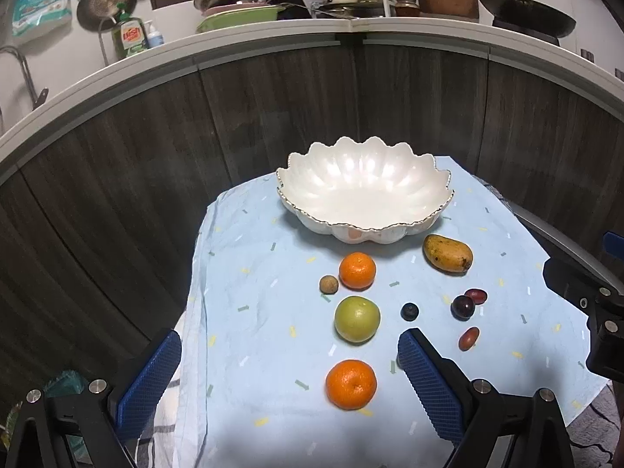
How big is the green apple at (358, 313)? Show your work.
Physical size: about 4.7 cm
Endpoints: (345, 341), (366, 298)
Size in the image = sqrt((366 - 345)^2 + (341 - 298)^2) = 48 px
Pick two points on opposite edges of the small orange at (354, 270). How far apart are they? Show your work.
Physical size: about 4.5 cm
Endpoints: (338, 267), (375, 274)
Size in the image = sqrt((375 - 338)^2 + (274 - 267)^2) = 38 px
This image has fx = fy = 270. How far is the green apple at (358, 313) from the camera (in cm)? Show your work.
Distance from the camera = focal length * physical size / size in the image = 270 * 4.7 / 48 = 26.4 cm
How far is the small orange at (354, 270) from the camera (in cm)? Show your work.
Distance from the camera = focal length * physical size / size in the image = 270 * 4.5 / 38 = 32.0 cm
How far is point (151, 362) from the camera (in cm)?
7.9
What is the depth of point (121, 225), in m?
0.469
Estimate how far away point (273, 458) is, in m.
0.190
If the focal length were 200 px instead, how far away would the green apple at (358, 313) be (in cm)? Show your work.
Distance from the camera = focal length * physical size / size in the image = 200 * 4.7 / 48 = 19.6 cm
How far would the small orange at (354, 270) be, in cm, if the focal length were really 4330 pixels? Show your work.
Distance from the camera = focal length * physical size / size in the image = 4330 * 4.5 / 38 = 512.8 cm
